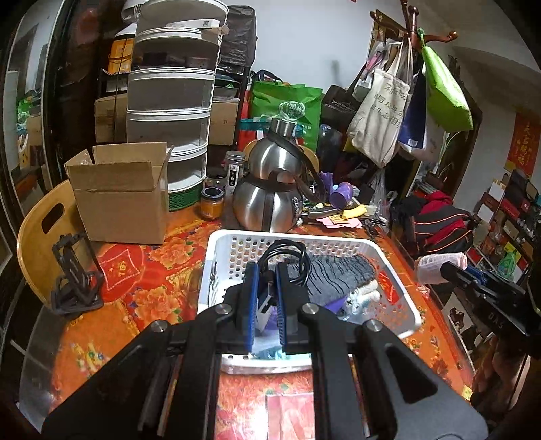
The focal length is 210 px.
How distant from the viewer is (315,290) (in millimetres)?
251

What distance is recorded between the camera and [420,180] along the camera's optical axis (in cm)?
176.7

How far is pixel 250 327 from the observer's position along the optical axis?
0.068m

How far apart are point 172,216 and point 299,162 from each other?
0.354 m

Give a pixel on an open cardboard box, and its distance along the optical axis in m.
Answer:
(122, 200), 0.336 m

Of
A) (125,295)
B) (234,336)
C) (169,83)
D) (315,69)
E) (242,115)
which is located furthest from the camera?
(315,69)

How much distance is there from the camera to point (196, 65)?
0.401m

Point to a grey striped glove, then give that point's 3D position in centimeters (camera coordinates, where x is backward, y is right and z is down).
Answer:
(335, 274), at (-27.8, 10.1, 8.8)

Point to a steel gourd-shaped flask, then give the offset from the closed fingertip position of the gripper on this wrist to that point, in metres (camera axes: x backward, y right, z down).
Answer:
(271, 190), offset (-0.297, 0.012, -0.083)

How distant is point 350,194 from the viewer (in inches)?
25.75

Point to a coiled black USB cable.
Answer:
(288, 250)

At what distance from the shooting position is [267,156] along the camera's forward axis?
40.4 cm

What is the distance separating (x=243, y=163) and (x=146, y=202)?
0.292 m

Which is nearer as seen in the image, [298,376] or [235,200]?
[298,376]

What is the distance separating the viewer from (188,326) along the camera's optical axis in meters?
0.066

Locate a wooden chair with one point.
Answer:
(37, 237)

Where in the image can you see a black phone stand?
[74,274]

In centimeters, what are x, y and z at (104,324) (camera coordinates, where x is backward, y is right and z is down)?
(-23.4, -27.2, 18.8)

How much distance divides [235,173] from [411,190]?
2.104 metres

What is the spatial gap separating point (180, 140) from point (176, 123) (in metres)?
0.049

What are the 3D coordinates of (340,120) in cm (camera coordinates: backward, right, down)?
(-106.2, 43.8, -53.8)

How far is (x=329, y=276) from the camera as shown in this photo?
27.7cm

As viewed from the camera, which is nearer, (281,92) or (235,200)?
(235,200)
